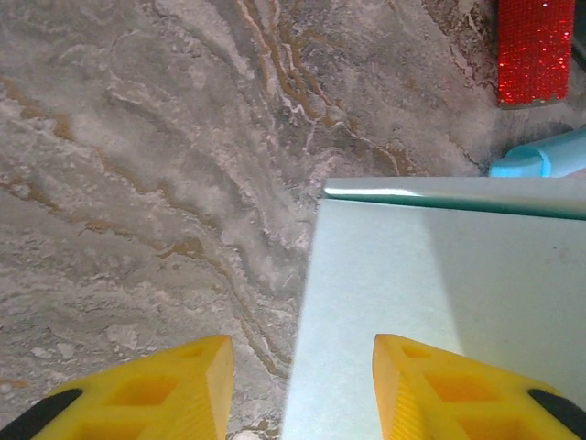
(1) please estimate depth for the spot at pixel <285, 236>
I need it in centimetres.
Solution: 14.8 cm.
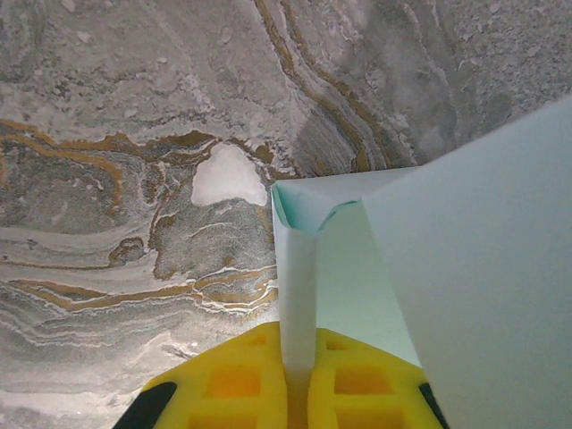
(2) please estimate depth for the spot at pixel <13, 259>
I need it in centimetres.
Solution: 8.7 cm.
